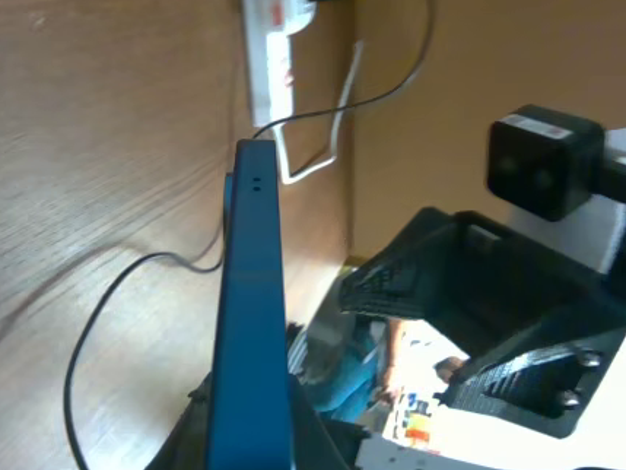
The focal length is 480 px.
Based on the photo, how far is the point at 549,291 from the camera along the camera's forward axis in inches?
9.16

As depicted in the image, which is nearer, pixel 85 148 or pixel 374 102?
pixel 85 148

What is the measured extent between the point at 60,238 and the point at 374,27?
0.704 metres

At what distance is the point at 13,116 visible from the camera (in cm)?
25.5

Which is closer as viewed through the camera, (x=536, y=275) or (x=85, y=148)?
(x=536, y=275)

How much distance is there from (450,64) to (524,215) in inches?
24.30

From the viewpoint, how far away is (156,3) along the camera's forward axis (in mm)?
356

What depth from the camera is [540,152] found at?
0.220 m

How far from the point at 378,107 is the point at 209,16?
52.1cm

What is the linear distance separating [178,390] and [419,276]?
302 millimetres

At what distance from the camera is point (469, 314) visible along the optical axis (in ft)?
0.900

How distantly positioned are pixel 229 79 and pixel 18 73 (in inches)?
9.57

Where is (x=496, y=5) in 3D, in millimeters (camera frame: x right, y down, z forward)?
(277, -350, 747)

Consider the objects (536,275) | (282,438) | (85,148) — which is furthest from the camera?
(85,148)

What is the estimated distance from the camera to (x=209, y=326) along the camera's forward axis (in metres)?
0.503

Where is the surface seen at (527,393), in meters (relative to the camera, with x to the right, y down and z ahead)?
(0.092, 0.069, 0.216)

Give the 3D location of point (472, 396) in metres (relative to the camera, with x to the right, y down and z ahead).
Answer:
(0.061, 0.063, 0.191)

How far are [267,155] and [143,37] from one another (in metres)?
0.288

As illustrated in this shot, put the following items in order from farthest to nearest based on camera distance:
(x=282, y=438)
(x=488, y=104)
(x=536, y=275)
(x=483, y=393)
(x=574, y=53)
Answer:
(x=488, y=104), (x=574, y=53), (x=536, y=275), (x=483, y=393), (x=282, y=438)

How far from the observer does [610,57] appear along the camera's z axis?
0.724 meters

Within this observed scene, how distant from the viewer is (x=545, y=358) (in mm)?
196

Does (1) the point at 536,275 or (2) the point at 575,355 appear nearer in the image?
(2) the point at 575,355

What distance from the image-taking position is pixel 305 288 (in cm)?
79.2
